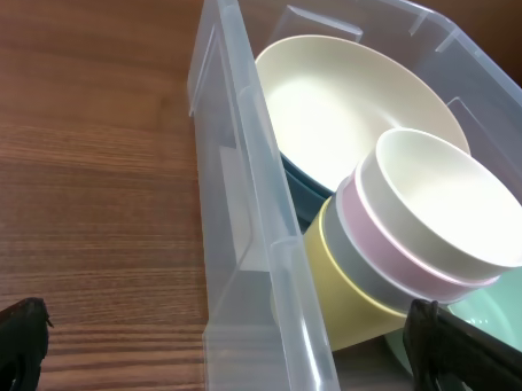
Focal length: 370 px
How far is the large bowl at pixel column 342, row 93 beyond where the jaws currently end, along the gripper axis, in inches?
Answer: 12.2 inches.
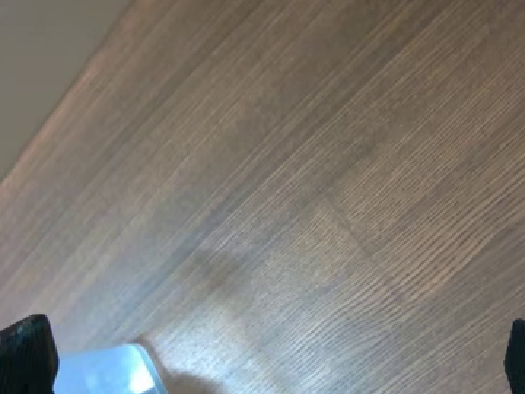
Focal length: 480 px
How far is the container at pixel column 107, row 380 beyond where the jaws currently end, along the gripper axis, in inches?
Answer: 8.9 inches.
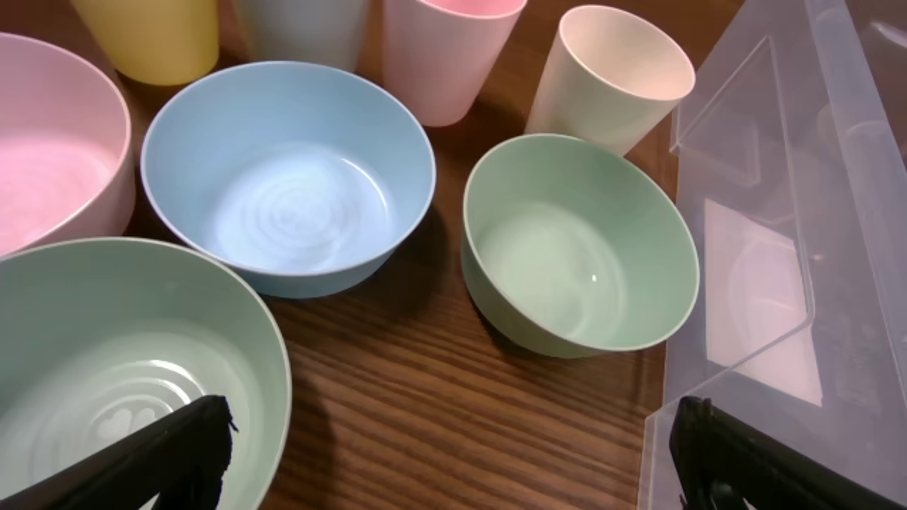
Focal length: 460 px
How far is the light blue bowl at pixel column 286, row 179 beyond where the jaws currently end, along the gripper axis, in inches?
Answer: 6.5 inches.
